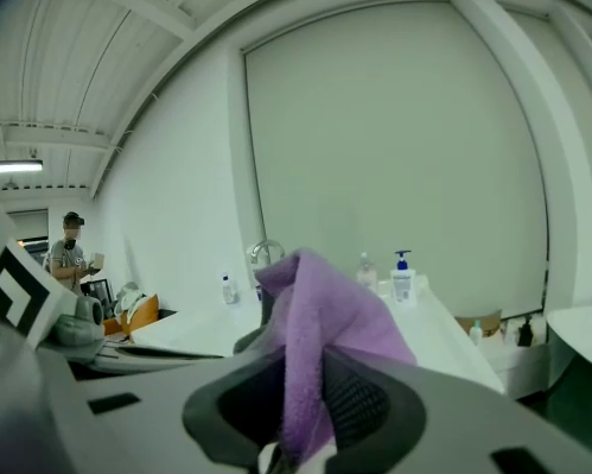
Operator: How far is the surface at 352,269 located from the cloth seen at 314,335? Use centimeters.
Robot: My estimate is 79.9 centimeters.
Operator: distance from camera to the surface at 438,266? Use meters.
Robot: It's 0.677 meters away.
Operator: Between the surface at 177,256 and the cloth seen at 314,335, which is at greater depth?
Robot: the surface at 177,256
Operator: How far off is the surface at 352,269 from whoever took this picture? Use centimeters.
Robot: Estimated at 83.7 centimeters.
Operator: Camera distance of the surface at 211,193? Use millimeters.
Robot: It's about 943 millimeters away.
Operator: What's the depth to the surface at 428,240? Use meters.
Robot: It's 0.694 meters away.
